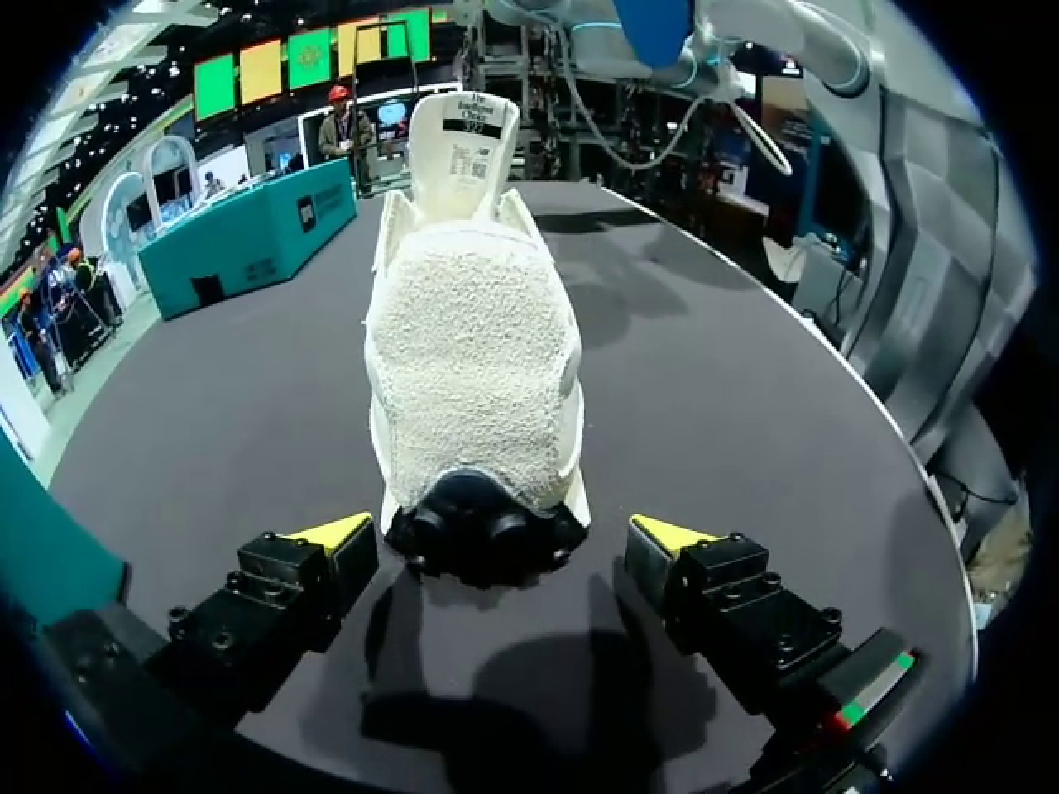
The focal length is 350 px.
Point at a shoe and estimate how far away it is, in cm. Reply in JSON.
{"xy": [475, 339], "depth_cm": 10.1}
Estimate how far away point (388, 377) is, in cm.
10.1
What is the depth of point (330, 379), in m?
0.227
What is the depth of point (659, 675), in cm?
9.6
